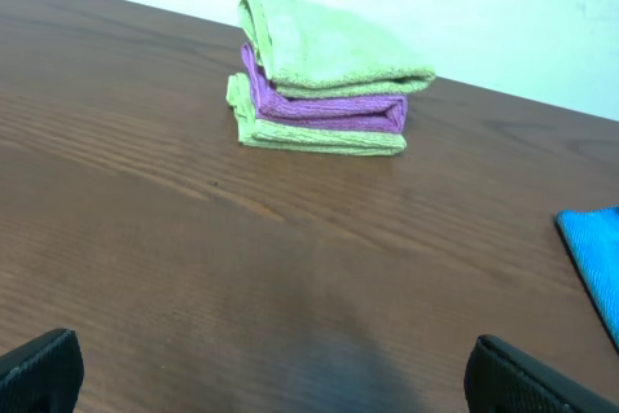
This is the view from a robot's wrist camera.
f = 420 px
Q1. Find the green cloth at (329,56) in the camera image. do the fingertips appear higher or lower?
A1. lower

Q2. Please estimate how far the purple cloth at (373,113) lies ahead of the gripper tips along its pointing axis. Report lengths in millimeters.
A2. about 303 mm

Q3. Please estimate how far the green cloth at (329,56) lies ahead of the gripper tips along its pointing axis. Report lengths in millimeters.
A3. about 300 mm

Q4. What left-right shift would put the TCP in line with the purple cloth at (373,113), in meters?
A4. right 0.092 m

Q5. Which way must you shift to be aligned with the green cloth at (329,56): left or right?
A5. right

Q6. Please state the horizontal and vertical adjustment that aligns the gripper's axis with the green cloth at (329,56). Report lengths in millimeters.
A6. right 49 mm, then up 29 mm

